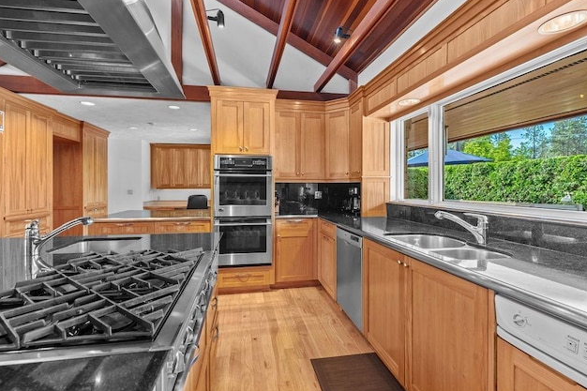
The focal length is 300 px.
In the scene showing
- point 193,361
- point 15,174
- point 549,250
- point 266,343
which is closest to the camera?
point 193,361

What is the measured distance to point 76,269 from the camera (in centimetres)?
116

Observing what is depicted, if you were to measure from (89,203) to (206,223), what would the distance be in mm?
2764

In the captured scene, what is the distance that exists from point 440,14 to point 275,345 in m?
2.89

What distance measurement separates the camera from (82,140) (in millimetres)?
4955

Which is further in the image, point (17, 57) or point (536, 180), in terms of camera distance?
point (536, 180)

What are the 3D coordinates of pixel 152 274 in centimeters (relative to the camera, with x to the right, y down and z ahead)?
(-52, 29, 109)

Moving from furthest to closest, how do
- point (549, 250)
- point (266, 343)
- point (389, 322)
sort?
point (266, 343) > point (389, 322) > point (549, 250)

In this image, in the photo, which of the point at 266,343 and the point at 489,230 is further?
the point at 266,343

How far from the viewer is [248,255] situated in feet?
11.4

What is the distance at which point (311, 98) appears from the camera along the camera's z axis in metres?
4.05

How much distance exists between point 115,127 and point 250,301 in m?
4.06

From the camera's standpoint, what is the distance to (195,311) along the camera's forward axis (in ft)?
3.30

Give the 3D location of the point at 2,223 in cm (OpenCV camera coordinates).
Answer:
(-324, 31, 329)

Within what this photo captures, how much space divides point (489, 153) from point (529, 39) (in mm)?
864

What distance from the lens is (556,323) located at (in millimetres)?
869

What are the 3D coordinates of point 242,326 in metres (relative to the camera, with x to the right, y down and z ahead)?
(-0.46, 1.17, 2.65)

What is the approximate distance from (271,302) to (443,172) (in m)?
2.15

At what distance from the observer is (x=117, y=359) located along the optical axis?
23.4 inches

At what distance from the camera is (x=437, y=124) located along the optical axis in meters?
2.70

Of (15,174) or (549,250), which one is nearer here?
(549,250)

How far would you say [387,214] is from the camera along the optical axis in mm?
3335

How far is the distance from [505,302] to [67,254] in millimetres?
1934
